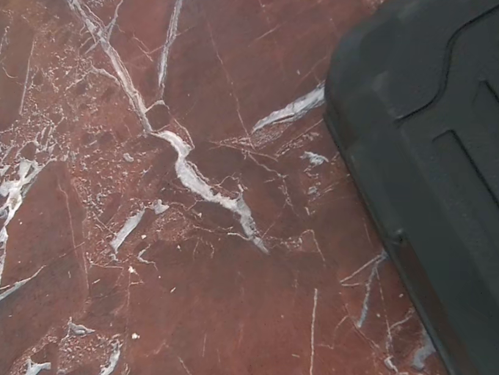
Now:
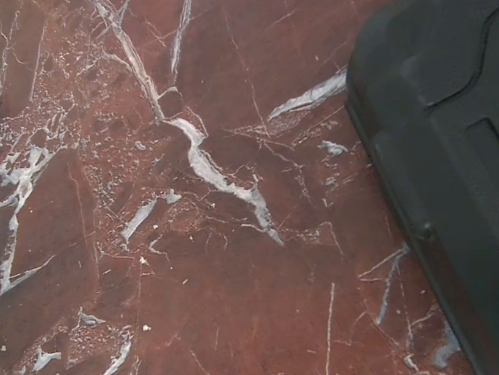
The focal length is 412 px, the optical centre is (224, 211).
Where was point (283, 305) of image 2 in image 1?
[268, 311]
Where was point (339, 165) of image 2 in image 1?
[320, 175]
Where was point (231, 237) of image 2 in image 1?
[218, 246]
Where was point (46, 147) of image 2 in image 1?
[36, 159]
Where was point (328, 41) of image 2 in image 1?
[309, 56]
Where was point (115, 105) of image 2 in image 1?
[103, 118]
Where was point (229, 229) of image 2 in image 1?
[215, 238]
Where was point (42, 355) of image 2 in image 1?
[32, 365]
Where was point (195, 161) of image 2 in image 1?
[182, 172]
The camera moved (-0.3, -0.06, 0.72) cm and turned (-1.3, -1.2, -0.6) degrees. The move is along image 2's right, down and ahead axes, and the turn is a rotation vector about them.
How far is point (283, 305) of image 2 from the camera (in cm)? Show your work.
In image 1: (268, 311)
Lens distortion: small, but non-square pixels can throw off triangulation
Depth by eye ~ 22.8 cm
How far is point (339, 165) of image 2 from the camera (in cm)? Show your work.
In image 1: (320, 175)
Lens distortion: small
Corrected for the turn = (320, 175) rotated by (1.3, 1.2, 0.6) degrees = (330, 166)
Disparity in x = 330 - 339 = -9 px, too small to triangulate
Depth by eye ~ 23.2 cm
